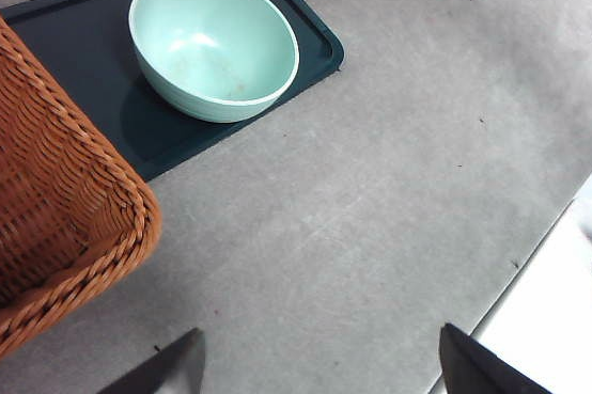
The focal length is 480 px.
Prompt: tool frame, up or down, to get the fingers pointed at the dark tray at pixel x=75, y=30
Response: up

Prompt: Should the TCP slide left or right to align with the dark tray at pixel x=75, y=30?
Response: left

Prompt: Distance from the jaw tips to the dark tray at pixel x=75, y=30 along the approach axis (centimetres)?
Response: 29.3

